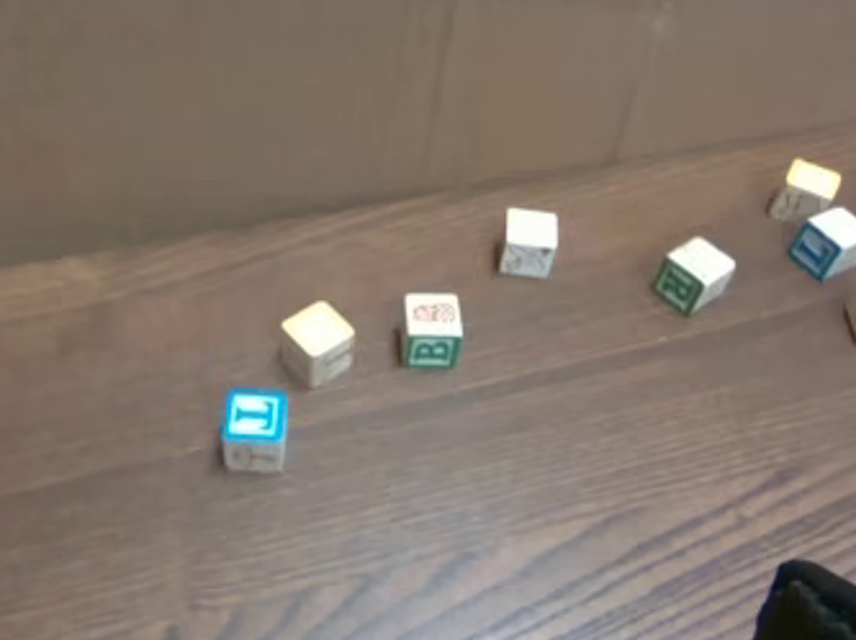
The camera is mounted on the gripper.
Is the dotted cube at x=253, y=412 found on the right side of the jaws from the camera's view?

No.

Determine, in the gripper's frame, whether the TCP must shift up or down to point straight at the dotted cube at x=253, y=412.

For pointing at the dotted cube at x=253, y=412, the required vertical shift in the end effector's frame is down.

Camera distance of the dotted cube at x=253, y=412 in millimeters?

Along the camera's viewing axis, the dotted cube at x=253, y=412 is 422mm out.

